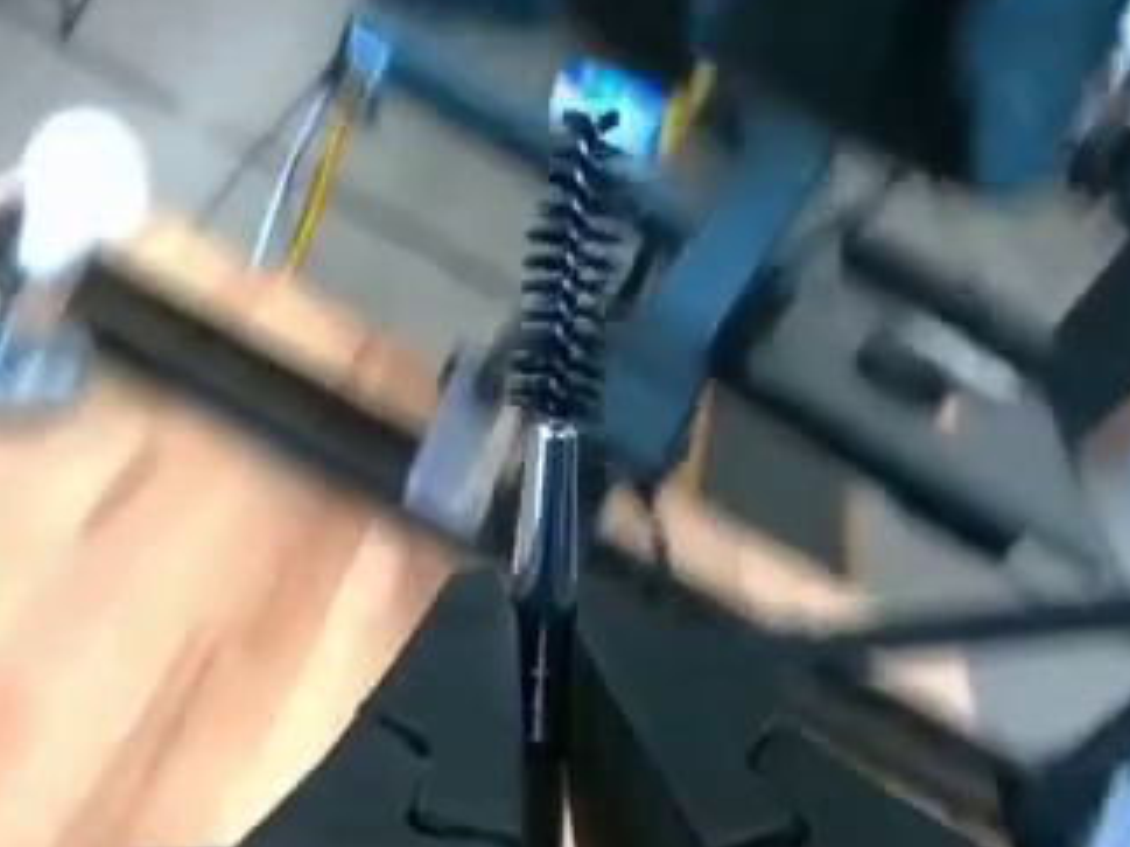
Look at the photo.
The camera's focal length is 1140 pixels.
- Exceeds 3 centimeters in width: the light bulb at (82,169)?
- yes
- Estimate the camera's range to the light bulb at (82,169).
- 53.0 centimeters
